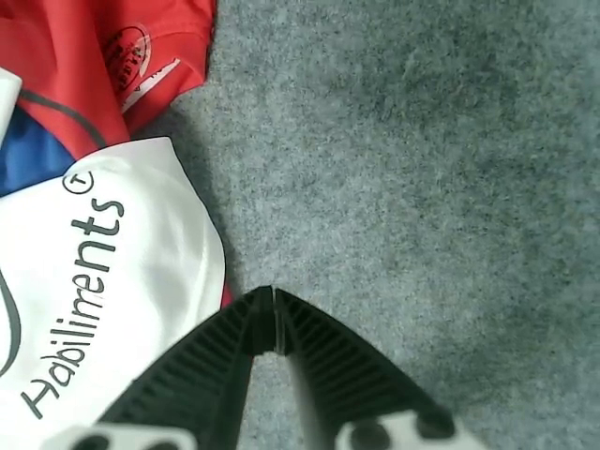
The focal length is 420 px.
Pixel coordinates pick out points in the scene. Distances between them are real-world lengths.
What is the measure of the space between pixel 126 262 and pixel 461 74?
178mm

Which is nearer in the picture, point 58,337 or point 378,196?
point 58,337

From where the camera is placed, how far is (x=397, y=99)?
0.694 ft

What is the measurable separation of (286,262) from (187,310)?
59 mm

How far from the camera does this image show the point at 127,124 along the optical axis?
0.687 ft

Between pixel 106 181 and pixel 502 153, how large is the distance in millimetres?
187

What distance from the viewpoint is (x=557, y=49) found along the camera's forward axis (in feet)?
0.67

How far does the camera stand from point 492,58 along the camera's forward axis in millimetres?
205

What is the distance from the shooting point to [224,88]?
21.2cm

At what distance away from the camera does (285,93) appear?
21.2 centimetres

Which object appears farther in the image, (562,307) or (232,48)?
(562,307)

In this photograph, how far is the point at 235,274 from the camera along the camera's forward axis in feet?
0.78

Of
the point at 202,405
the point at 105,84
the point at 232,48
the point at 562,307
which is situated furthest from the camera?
the point at 562,307

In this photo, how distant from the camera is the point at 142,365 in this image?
19.8 centimetres

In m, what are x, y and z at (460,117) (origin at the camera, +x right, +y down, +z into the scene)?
(0.081, -0.054, 0.213)

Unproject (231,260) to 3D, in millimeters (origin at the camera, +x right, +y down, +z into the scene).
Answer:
(-38, 19, 236)

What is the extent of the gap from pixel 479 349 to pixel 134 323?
0.19 m

